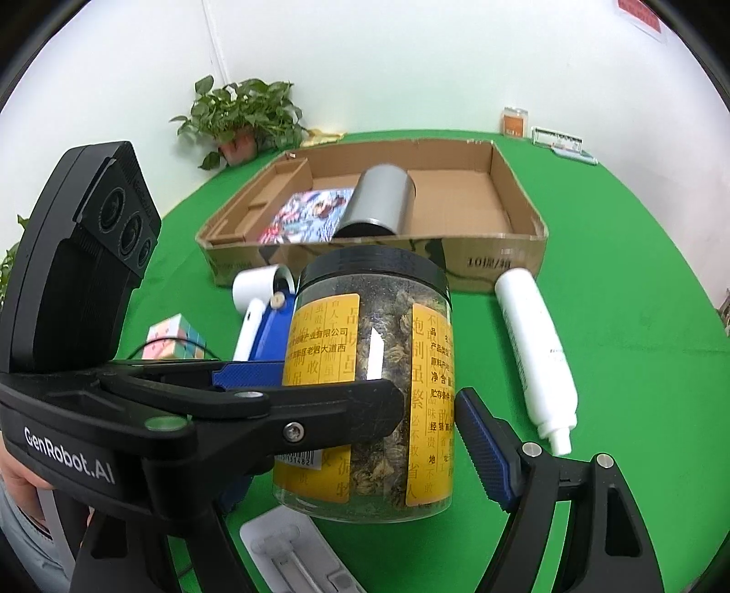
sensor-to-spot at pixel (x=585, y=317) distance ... 274 mm.
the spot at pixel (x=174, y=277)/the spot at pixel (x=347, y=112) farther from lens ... The spot at pixel (x=347, y=112).
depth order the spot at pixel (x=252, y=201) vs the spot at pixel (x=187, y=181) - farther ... The spot at pixel (x=187, y=181).
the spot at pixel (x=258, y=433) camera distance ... 61 mm.
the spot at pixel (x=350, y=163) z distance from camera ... 524 mm.
